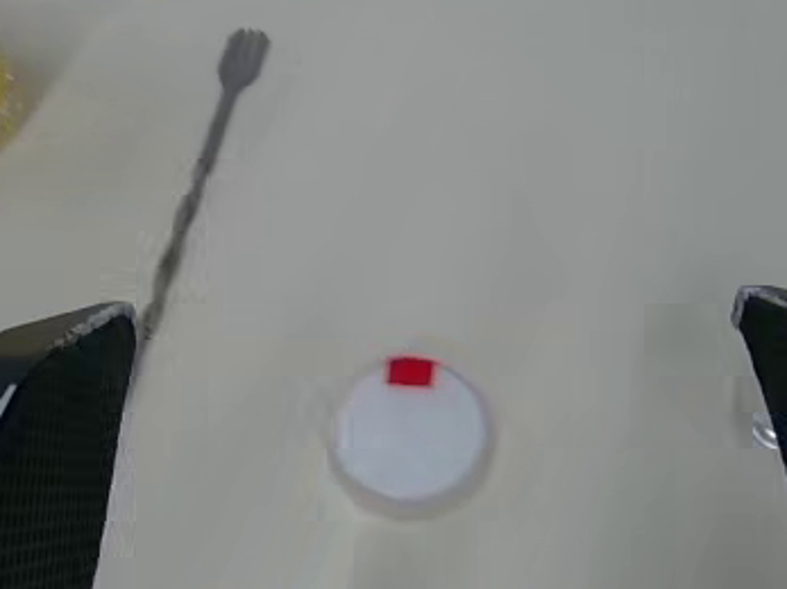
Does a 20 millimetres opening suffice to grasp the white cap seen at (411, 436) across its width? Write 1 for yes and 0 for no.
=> 0
